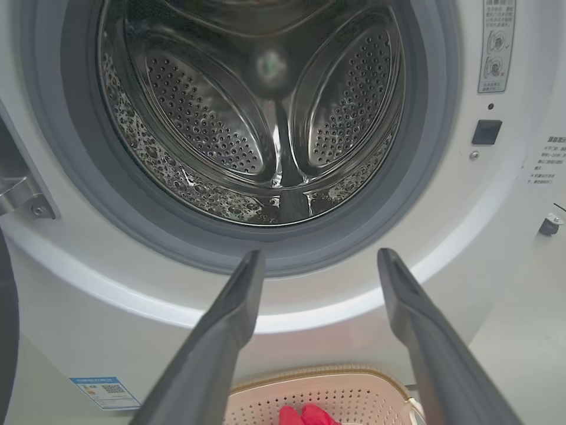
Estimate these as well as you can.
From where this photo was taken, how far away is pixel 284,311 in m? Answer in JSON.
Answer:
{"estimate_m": 0.355}
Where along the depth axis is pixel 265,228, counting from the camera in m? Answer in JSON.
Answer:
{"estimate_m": 0.314}
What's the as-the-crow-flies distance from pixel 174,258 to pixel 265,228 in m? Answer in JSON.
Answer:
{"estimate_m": 0.101}
